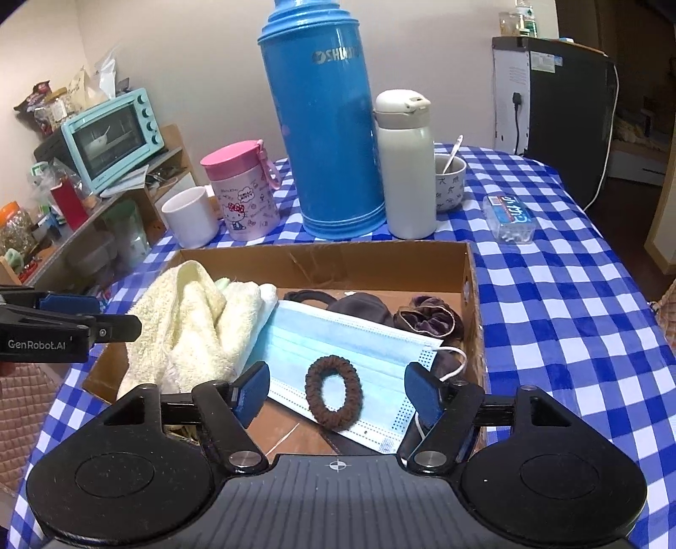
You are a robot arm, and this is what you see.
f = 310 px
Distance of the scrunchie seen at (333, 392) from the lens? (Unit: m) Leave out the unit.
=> 0.224
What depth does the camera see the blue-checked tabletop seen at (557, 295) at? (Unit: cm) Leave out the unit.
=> 28.5
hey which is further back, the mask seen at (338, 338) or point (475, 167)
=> point (475, 167)
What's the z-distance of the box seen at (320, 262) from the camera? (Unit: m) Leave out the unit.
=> 0.325
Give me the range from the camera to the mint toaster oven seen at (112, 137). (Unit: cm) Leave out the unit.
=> 83.7
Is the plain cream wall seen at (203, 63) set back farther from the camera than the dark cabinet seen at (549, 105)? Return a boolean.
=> true
